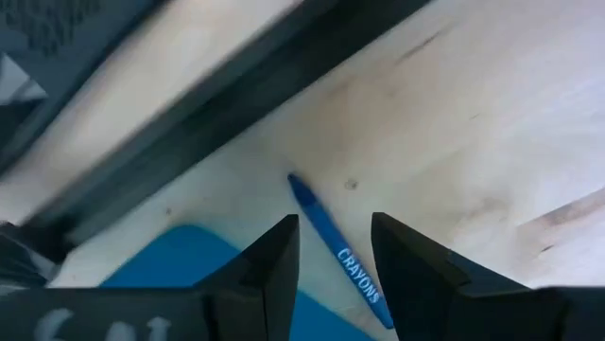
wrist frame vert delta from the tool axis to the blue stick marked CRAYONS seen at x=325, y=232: 0.3 in down
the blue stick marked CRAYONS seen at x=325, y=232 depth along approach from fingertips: 0.3 in
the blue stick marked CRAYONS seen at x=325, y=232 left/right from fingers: 0.1 in to the left
